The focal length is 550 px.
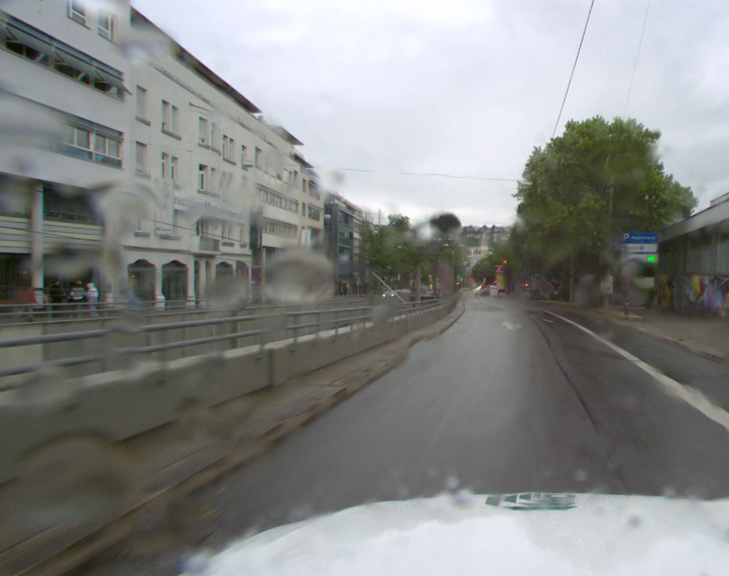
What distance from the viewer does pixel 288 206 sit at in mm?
68796

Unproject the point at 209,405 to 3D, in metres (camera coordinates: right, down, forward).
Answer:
(-1.60, 1.30, 6.99)

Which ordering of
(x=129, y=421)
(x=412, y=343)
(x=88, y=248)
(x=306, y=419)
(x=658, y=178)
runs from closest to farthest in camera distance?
(x=129, y=421) < (x=306, y=419) < (x=412, y=343) < (x=658, y=178) < (x=88, y=248)

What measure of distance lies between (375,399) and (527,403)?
7.14 ft

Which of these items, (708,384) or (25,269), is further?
(25,269)

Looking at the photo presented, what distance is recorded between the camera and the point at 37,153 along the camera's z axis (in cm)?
3095

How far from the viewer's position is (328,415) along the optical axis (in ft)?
24.1

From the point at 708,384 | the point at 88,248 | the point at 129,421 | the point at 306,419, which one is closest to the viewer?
the point at 129,421

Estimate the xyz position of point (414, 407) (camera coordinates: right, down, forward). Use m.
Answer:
(0.71, 1.52, 7.20)

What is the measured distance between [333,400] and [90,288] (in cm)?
2687

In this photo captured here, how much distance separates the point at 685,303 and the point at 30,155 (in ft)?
116

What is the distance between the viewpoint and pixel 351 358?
11495 millimetres

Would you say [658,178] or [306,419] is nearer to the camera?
[306,419]

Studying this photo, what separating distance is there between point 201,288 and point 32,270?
36.9ft

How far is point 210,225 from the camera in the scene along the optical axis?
48.6 m

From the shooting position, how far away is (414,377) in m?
9.62

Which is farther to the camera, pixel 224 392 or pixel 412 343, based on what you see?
pixel 412 343

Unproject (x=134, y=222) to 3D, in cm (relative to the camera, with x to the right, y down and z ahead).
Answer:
(-1302, -395, 3890)

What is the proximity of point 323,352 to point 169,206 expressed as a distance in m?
32.3

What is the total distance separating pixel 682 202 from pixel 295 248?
164 ft

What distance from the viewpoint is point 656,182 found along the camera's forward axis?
2959 centimetres

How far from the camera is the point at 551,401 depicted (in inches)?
275

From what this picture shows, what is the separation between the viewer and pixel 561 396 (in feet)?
23.8
